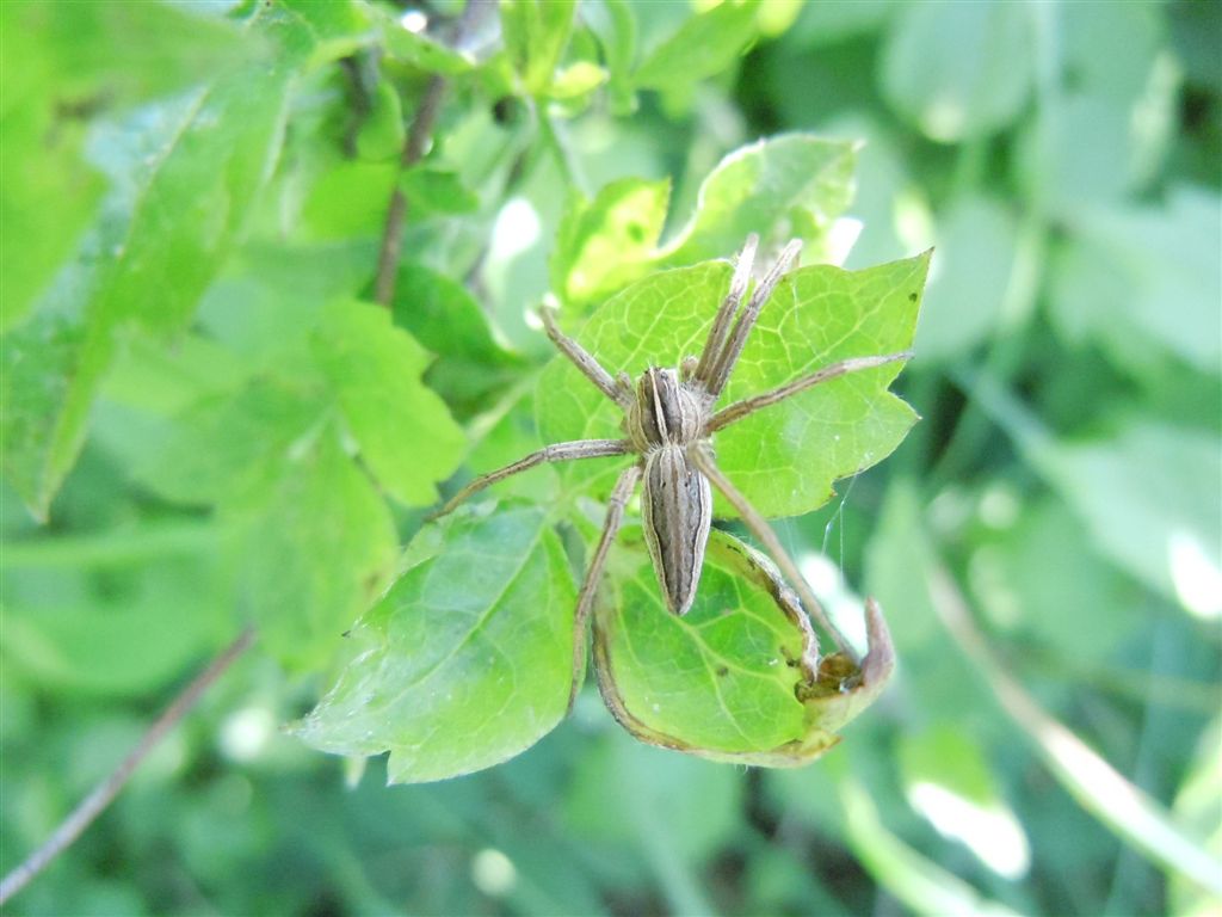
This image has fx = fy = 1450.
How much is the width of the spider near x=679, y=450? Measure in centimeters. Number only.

2.5

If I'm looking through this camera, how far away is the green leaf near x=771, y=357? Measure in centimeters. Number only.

7.4

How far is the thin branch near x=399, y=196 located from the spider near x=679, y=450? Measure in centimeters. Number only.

2.2

